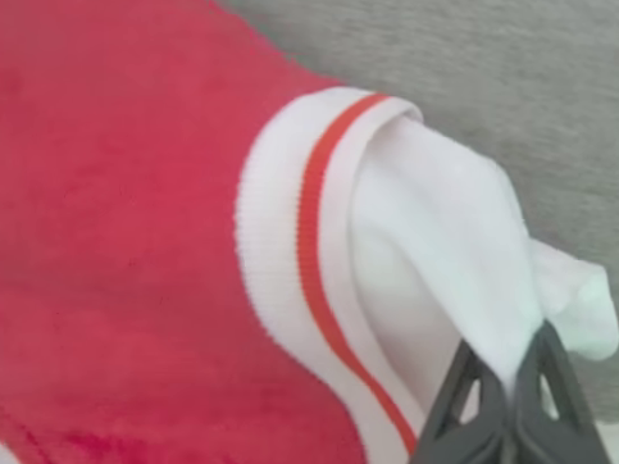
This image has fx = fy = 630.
The point at (337, 59) is at a depth of 19 cm.
Measured point to point, the point at (596, 173) and the point at (209, 404) are 11 cm apart.
The depth of the point at (8, 414) is 17 cm.
Relative to the camera, the point at (549, 122) sits at a depth of 17 cm.
